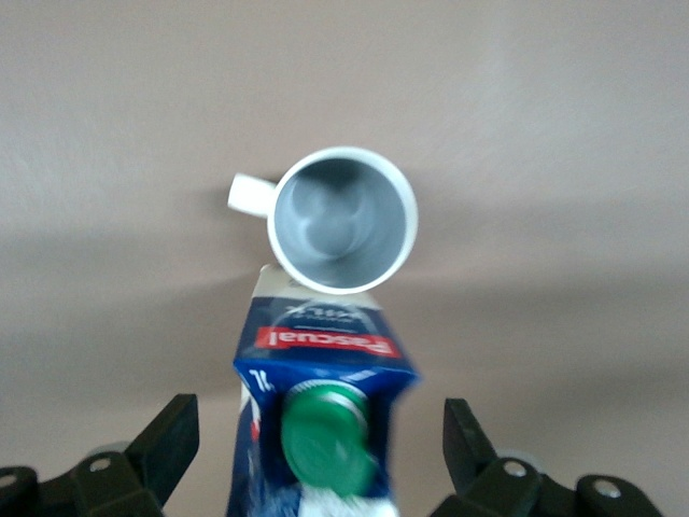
Prompt: Which is closer to the camera if you compare the spot at pixel column 225, row 161 and the milk at column 324, row 409?
Response: milk at column 324, row 409

Prompt: Which is closer: the spot at pixel column 477, row 264, the carton at column 322, row 436?
Response: carton at column 322, row 436

Prompt: Camera distance of the spot at pixel column 239, row 352, in centimeters?
Response: 16.7

Prompt: Check whether the distance from the camera to the spot at pixel column 229, row 47 is below 10 centimeters. Return a boolean.
Response: False

Prompt: Depth estimate for the spot at pixel column 462, row 243, please. (in centimeters)
Response: 34.9

Prompt: What's the camera's distance to the spot at pixel column 582, row 108, in centimeters?
Response: 34.5

Prompt: How far away from the viewer does the spot at pixel column 350, row 125 sit, in centimeters?
Response: 32.3

